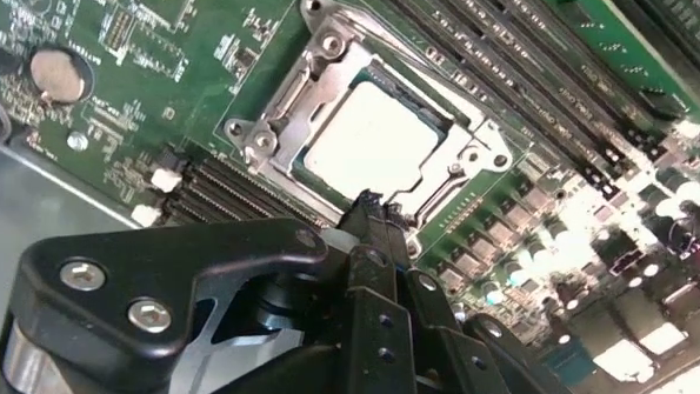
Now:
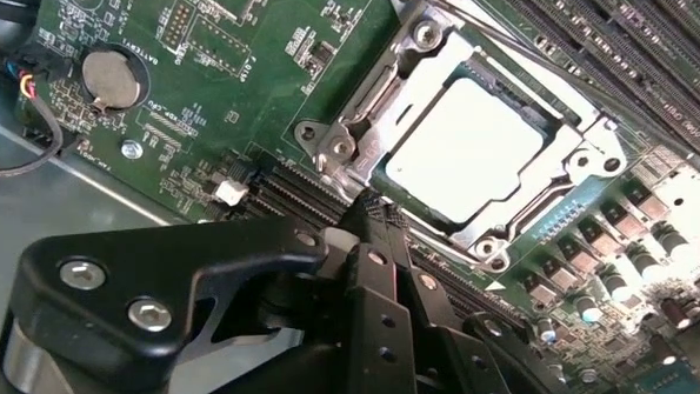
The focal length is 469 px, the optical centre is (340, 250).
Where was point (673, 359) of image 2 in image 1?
[567, 338]
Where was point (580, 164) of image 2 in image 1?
[471, 159]
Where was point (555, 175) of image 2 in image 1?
[454, 170]
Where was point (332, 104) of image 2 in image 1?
[256, 103]
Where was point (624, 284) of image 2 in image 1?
[520, 268]
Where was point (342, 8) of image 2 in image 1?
[262, 20]
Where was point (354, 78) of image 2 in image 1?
[275, 80]
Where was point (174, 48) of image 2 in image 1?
[115, 50]
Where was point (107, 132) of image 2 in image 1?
[54, 125]
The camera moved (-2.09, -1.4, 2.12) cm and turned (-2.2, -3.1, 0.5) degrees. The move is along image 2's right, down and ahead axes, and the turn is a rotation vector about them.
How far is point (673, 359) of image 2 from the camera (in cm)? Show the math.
Same point in image 1: (567, 338)
Lens distortion: small
Corrected for the turn = (567, 338) rotated by (2.2, 3.1, -0.5) degrees = (598, 320)
Disparity in x = 598 - 673 = -75 px
Pixels from centre = 598 - 340 = 258 px
Depth = (focal length × move right - pixels from centre × move ahead) / disparity = (469 × (-2.09) - 258 × 2.12) / (-75) = (-980.21 - 546.96) / (-75) = -1527.17 / (-75) = 20.4 cm
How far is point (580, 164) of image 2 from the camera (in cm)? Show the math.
Same point in image 1: (471, 159)
Lens distortion: small
Corrected for the turn = (471, 159) rotated by (2.2, 3.1, -0.5) degrees = (499, 137)
Disparity in x = 499 - 580 = -81 px
Pixels from centre = 499 - 340 = 159 px
Depth = (focal length × move right - pixels from centre × move ahead) / disparity = (469 × (-2.09) - 159 × 2.12) / (-81) = (-980.21 - 337.08) / (-81) = -1317.29 / (-81) = 16.3 cm
